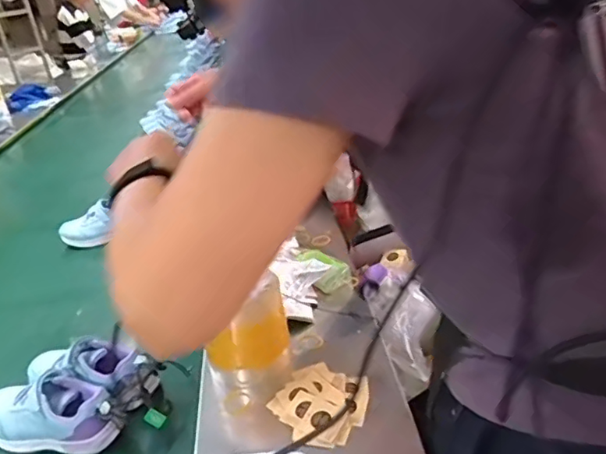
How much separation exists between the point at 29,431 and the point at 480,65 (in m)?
0.633

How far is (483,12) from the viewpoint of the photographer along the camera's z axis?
29.5 cm

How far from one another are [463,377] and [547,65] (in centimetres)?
28.0

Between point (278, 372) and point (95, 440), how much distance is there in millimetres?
220

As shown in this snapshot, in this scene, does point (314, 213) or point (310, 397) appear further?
point (314, 213)

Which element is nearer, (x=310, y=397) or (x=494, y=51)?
(x=494, y=51)

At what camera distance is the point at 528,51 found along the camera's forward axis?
1.018 feet

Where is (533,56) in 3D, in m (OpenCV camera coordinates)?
(0.132, -0.098, 0.312)

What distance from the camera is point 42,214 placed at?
1.383 meters

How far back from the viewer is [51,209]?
55.22 inches

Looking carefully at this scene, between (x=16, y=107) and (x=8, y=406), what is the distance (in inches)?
77.50

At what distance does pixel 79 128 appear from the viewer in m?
2.298

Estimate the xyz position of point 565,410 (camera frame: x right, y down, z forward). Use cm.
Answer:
(20.0, 14.1, 41.4)

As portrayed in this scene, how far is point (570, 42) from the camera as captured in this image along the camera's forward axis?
306 millimetres

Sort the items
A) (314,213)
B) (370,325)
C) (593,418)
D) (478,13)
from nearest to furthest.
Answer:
(478,13)
(593,418)
(370,325)
(314,213)

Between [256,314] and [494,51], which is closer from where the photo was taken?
[494,51]

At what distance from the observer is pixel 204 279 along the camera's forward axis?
0.330 metres

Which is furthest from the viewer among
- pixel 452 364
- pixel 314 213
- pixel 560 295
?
pixel 314 213

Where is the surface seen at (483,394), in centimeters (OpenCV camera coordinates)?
(15.0, 13.9, 45.2)

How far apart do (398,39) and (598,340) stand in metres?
0.261

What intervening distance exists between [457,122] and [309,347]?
482mm

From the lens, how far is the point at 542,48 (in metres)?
0.310

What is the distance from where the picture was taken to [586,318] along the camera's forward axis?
0.380 m
